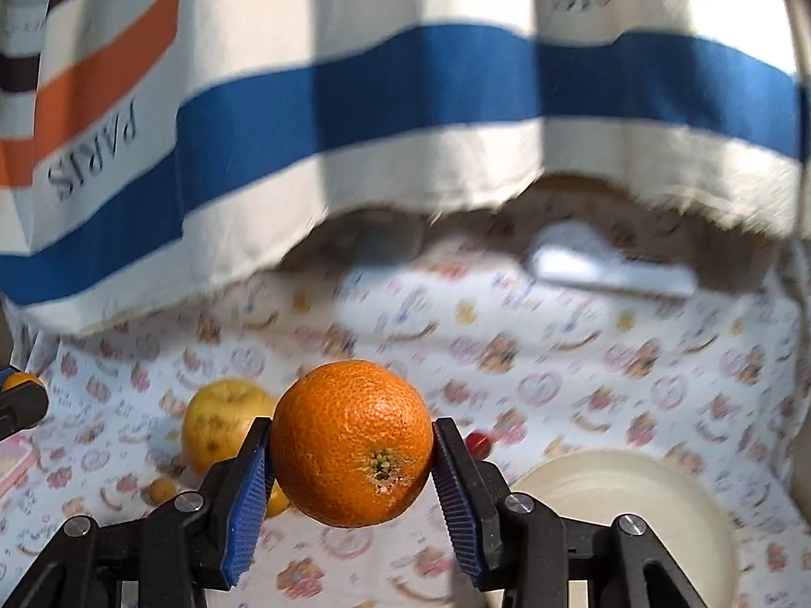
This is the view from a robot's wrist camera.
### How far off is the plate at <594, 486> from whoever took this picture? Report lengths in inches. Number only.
9.3

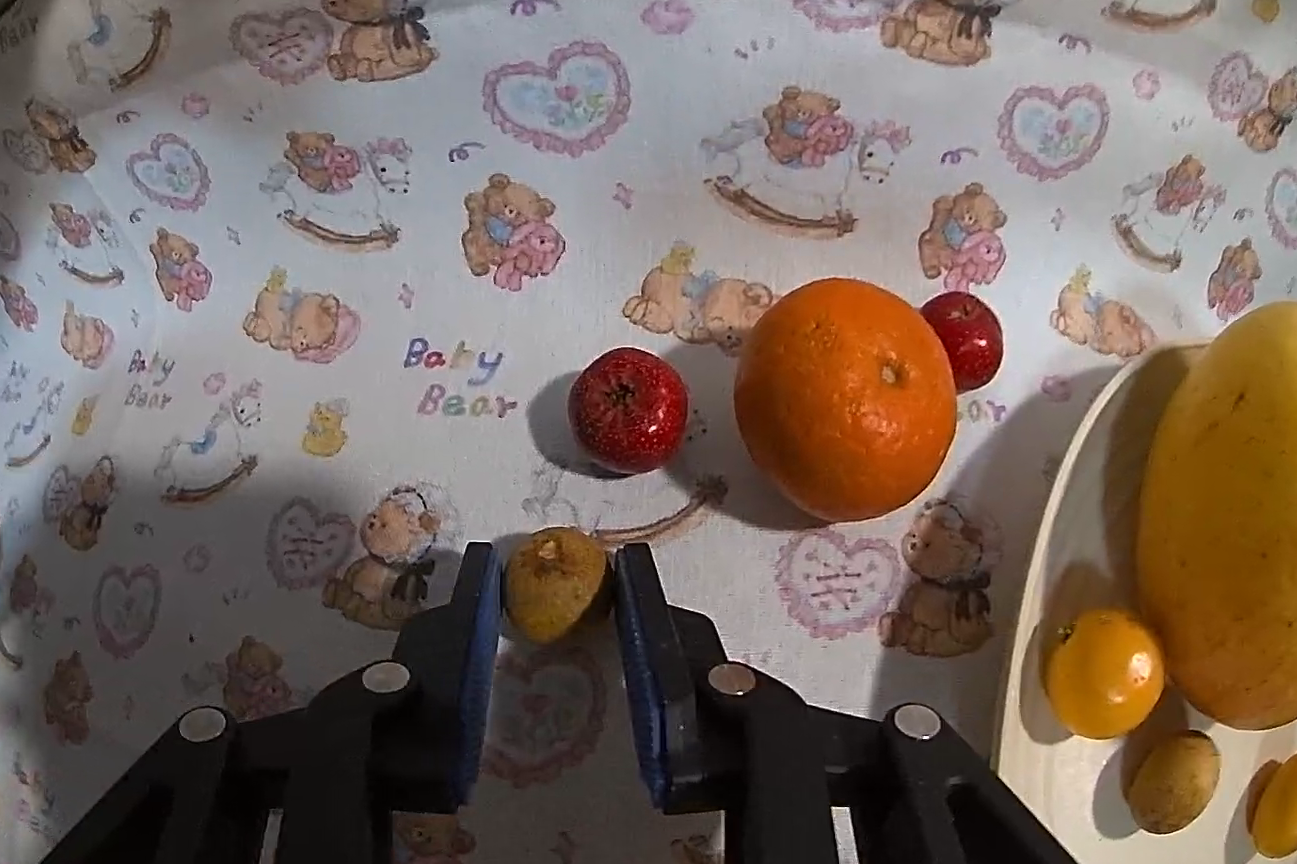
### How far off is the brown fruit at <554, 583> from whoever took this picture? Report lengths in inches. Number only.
4.5

